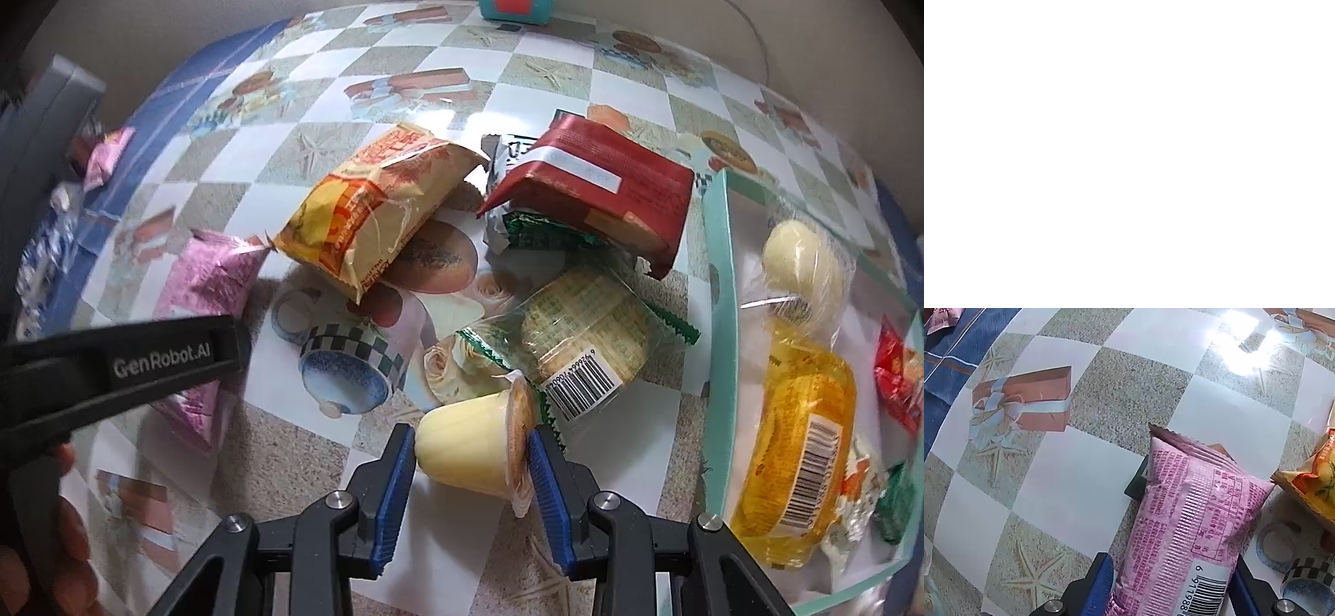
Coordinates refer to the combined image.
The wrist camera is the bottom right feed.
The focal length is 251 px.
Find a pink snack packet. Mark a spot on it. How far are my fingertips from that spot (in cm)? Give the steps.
Where the fingertips would meet: pixel (1166, 559), depth ≈ 13.1 cm
Pink snack packet: pixel (1192, 540), depth ≈ 9.0 cm
Forward = object depth - fingertip depth = 9.0 - 13.1 = -4.1 cm
Right of the fingertips ≈ 0.9 cm
Down from the fingertips ≈ -1.8 cm
Distance = √(forward² + right² + down²) = √((-4.1)² + 0.9² + (-1.8)²) = 4.6 cm
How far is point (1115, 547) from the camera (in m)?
0.126
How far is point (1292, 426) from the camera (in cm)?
13.5
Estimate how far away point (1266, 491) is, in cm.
10.2
